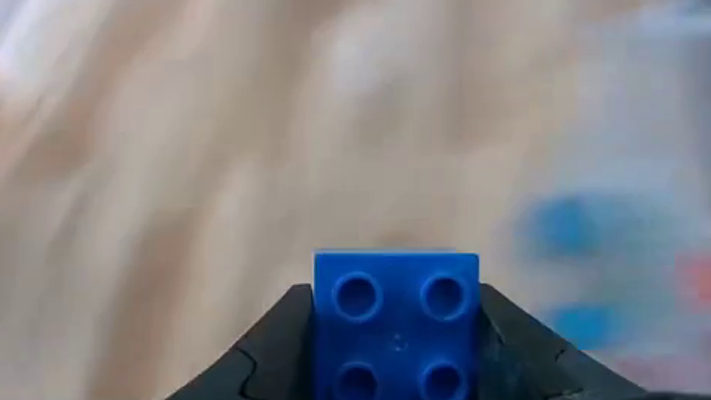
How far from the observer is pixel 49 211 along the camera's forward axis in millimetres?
280

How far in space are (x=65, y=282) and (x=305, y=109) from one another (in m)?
0.18

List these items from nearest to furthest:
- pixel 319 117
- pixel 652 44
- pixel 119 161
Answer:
pixel 119 161, pixel 319 117, pixel 652 44

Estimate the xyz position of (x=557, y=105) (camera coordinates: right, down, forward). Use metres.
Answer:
(0.143, -0.067, 0.359)

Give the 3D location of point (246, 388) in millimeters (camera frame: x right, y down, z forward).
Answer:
(-14, 24, 62)

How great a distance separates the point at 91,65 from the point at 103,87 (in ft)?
0.07

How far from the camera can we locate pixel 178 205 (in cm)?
29.1

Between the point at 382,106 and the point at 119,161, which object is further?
the point at 382,106

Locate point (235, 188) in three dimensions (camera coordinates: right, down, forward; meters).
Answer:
(-0.074, -0.007, 0.300)

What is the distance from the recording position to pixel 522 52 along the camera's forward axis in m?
0.38

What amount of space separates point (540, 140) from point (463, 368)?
0.933 ft

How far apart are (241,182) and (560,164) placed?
8.30 inches

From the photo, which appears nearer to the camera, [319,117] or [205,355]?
[205,355]

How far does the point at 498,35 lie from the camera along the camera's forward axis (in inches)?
15.06

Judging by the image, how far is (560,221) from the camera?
1.039 feet

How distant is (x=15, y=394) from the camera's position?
0.23 m

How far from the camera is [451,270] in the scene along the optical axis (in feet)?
0.31

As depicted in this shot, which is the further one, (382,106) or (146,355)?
(382,106)

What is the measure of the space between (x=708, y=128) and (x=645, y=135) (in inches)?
2.05

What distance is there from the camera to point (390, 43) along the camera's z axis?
367 millimetres

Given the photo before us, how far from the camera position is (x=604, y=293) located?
0.979 ft

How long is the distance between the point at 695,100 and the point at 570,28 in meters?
0.11

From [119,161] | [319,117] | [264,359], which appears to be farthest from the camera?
[319,117]
